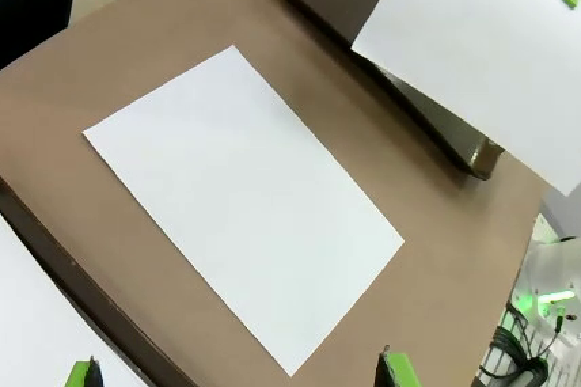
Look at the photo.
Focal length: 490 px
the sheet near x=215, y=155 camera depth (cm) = 48.1
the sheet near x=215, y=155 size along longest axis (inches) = 11.5
